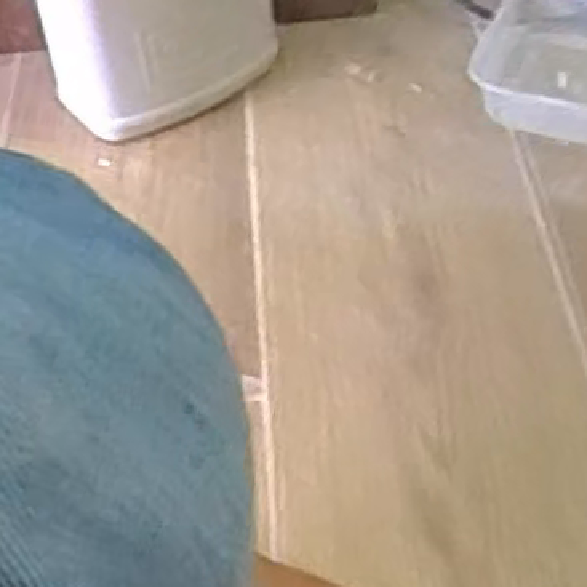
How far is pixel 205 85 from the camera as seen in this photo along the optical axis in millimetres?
889

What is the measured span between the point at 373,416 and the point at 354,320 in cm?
8.9

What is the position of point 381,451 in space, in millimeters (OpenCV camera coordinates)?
(54, 98, 661)

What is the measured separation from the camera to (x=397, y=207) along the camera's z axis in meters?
0.829

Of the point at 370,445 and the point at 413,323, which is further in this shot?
the point at 413,323

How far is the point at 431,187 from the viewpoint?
0.850 metres

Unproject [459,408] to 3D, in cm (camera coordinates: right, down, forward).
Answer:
(10.6, 7.3, 68.4)

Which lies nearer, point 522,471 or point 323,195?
point 522,471

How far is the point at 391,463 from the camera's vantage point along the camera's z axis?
65.7cm

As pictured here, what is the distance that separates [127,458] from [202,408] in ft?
0.073

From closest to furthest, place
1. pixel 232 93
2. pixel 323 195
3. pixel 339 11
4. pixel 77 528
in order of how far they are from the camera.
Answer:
pixel 77 528 < pixel 323 195 < pixel 232 93 < pixel 339 11

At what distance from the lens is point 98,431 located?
0.139 metres

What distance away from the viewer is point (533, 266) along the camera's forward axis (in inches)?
29.99

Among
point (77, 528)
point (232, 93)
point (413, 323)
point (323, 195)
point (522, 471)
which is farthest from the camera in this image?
point (232, 93)

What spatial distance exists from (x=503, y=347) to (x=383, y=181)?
0.194 m

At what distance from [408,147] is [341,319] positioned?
20.9cm

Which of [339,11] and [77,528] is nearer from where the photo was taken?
[77,528]

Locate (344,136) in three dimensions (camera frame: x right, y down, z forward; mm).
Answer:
(42, -129, 894)

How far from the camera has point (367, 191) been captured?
836mm

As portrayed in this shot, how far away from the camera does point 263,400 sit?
0.691 m

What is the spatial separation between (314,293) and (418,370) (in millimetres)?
101

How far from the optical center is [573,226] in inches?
31.30

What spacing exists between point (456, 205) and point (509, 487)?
264 mm
